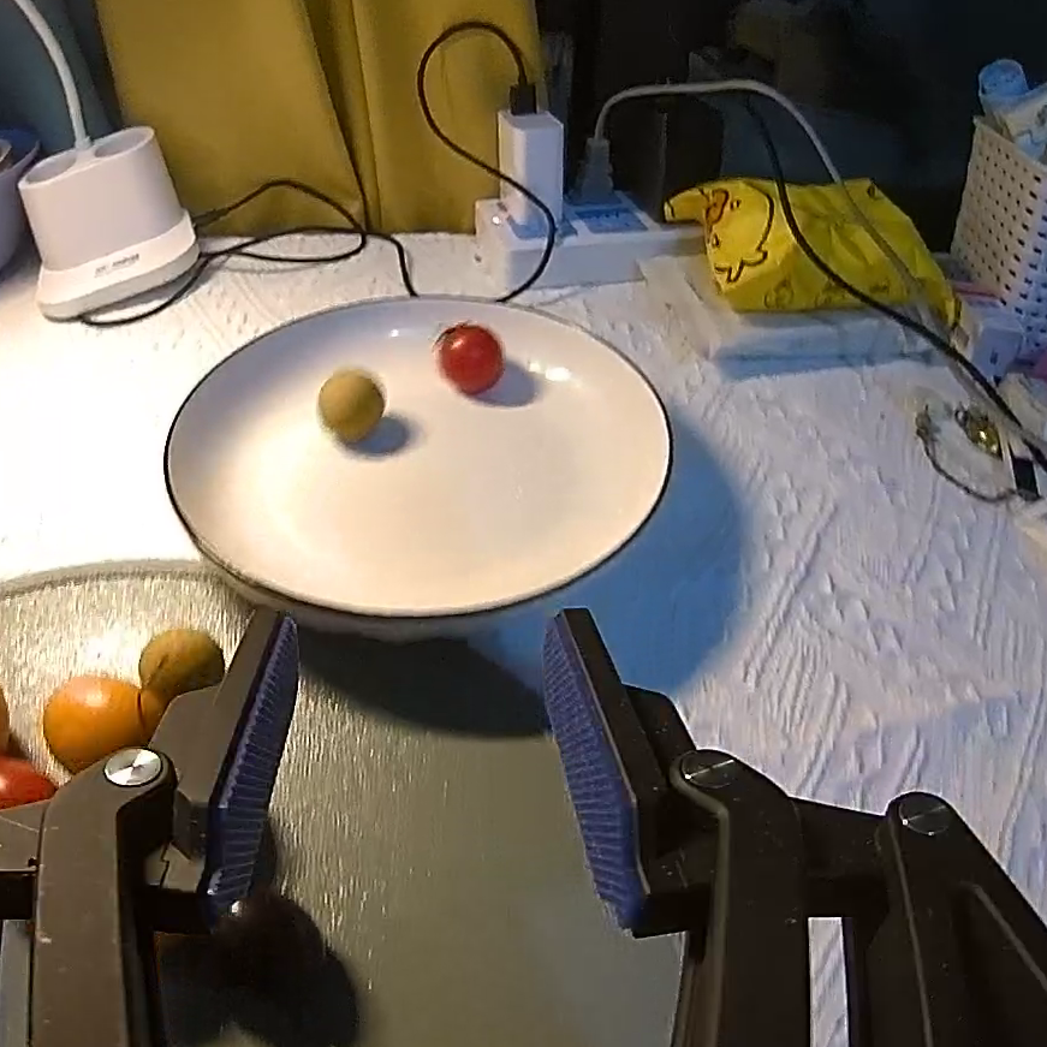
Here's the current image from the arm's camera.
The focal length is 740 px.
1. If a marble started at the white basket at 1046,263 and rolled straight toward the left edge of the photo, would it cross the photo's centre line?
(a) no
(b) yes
(b) yes
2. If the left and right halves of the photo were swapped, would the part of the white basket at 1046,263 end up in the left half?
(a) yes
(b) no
(a) yes
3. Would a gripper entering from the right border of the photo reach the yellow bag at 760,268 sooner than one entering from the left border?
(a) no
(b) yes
(b) yes
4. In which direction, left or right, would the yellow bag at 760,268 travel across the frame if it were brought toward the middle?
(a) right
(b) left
(b) left
